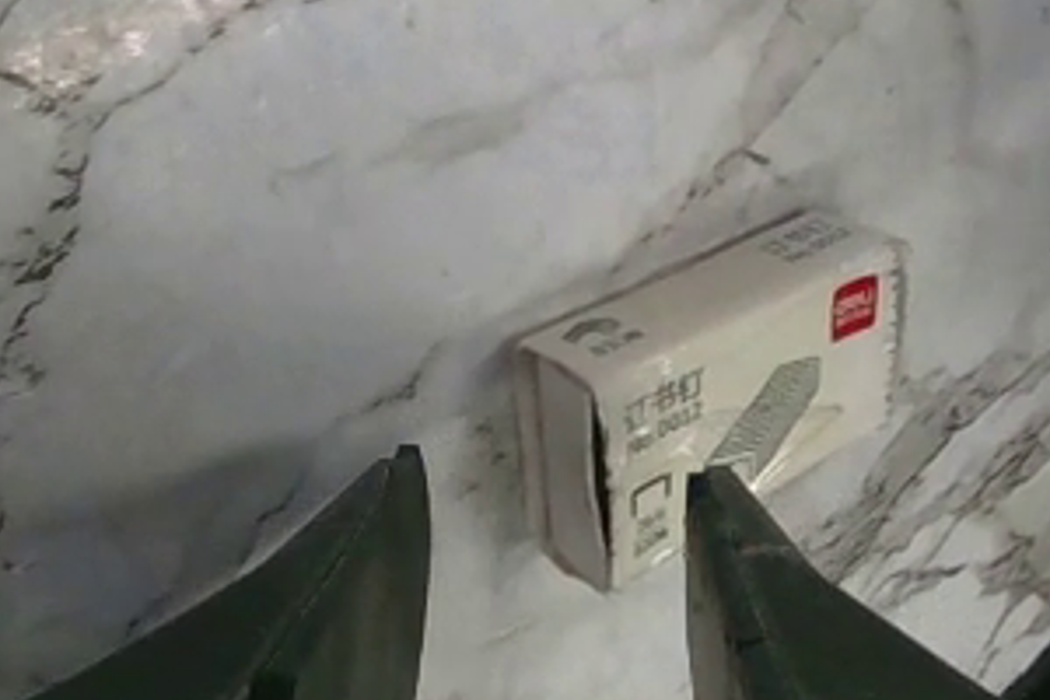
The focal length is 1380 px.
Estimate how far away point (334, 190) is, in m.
0.144
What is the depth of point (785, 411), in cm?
18.0
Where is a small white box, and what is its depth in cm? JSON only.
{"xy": [747, 358], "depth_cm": 17.2}
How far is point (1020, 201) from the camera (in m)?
0.237
